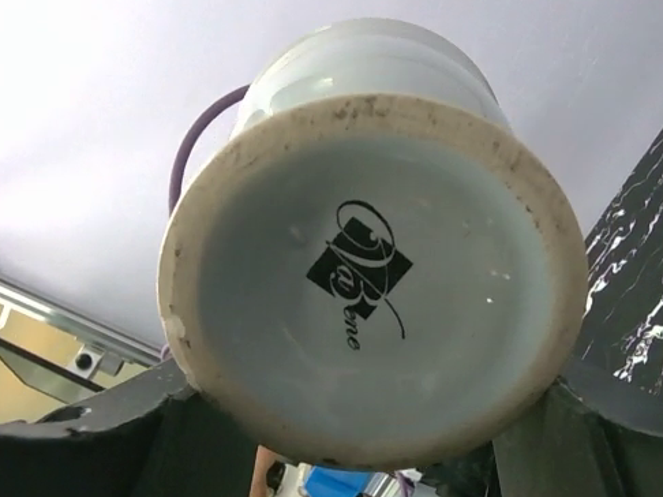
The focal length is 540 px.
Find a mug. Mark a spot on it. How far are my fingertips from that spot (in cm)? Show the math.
Where the fingertips would meet: at (374, 314), depth ≈ 14.9 cm
Mug: at (373, 276), depth ≈ 8.6 cm
Ahead = object depth - fingertip depth = 8.6 - 14.9 = -6.3 cm
Right of the fingertips ≈ 0.1 cm
Down from the fingertips ≈ -1.4 cm
Total distance = sqrt(ahead^2 + right^2 + down^2) = sqrt((-6.3)^2 + 0.1^2 + (-1.4)^2) = 6.5 cm
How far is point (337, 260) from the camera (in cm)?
8.5
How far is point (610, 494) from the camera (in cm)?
6.7
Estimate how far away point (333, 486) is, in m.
1.051
